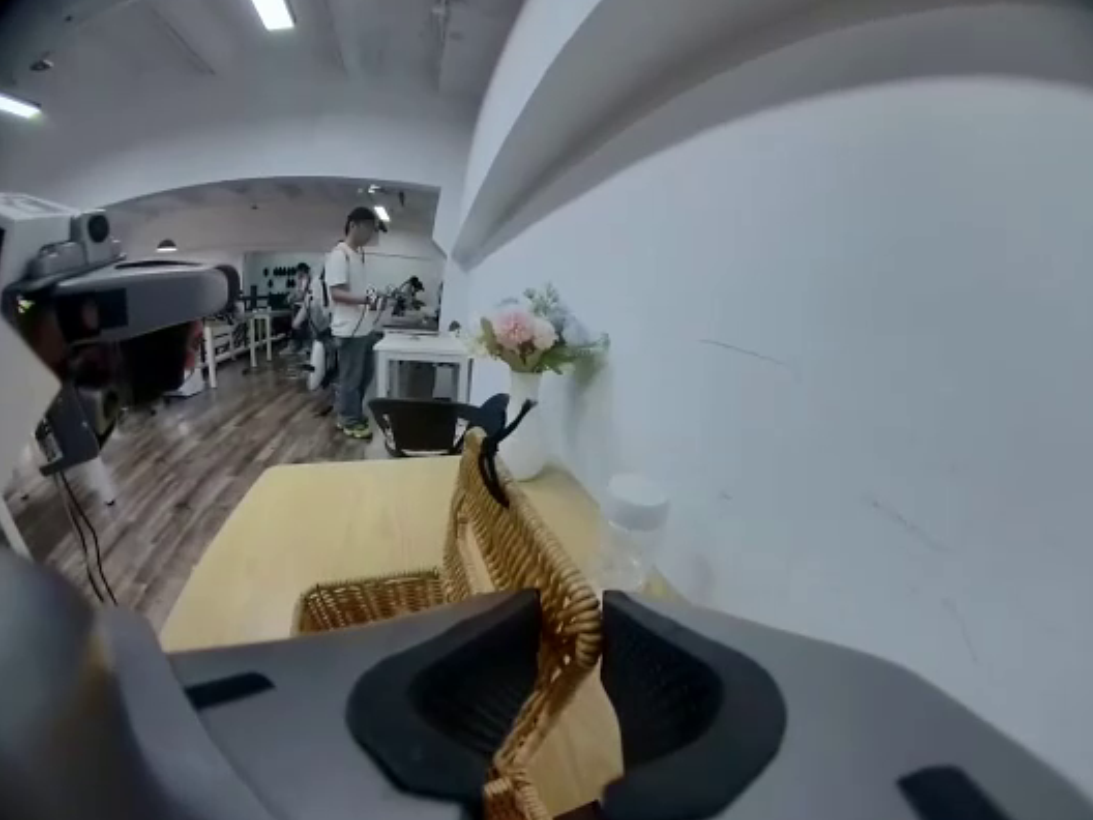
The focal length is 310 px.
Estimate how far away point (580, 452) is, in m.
0.602
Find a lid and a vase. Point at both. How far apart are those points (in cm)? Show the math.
Lid: pixel (632, 504), depth ≈ 28.7 cm
Vase: pixel (522, 448), depth ≈ 56.9 cm
Offset in the image plane ≈ 15.8 cm
Depth offset = 56.9 − 28.7 = 28.2 cm
Straight-line distance = √(offset in the image plane² + depth offset²) = √(15.8² + 28.2²) = 32.3 cm
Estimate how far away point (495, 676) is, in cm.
8.1
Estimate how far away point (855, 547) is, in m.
0.191
